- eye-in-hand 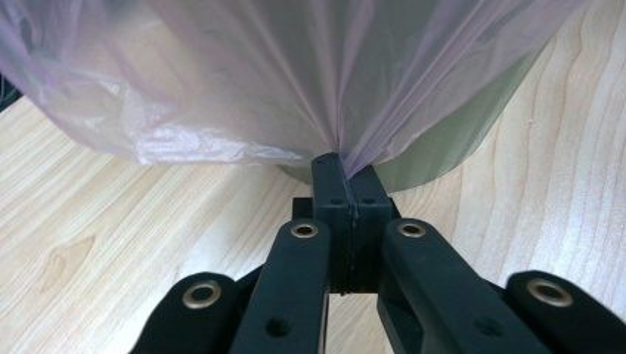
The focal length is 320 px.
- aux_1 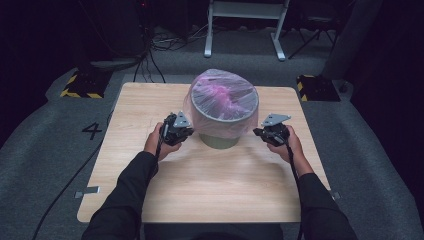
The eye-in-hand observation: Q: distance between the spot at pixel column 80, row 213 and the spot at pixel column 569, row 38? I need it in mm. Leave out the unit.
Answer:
345
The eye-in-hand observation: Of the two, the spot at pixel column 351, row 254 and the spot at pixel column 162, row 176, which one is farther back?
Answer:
spot at pixel column 162, row 176
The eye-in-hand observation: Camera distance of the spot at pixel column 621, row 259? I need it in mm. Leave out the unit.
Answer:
144
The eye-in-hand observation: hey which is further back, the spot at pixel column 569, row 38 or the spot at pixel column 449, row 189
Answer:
spot at pixel column 569, row 38
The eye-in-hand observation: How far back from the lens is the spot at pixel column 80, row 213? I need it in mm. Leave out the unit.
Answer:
204
